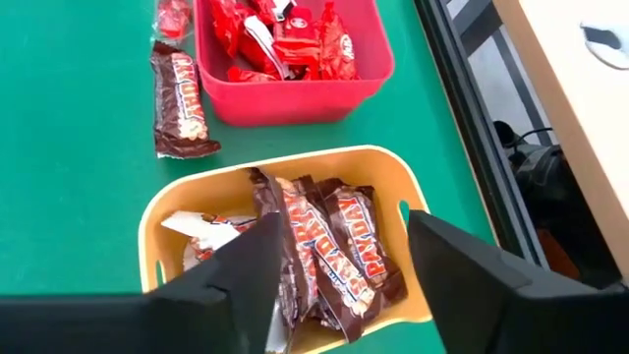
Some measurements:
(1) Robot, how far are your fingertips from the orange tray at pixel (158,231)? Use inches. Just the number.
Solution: 4.2
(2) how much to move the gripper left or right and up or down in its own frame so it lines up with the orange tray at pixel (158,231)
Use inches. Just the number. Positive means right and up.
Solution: -3.6, -1.1
